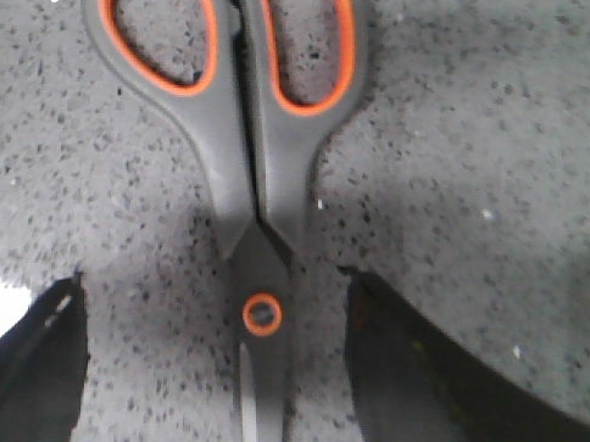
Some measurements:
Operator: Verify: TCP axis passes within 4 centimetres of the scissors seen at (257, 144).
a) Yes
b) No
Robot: a)
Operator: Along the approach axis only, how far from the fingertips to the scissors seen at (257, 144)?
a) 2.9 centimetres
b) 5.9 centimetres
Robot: b)
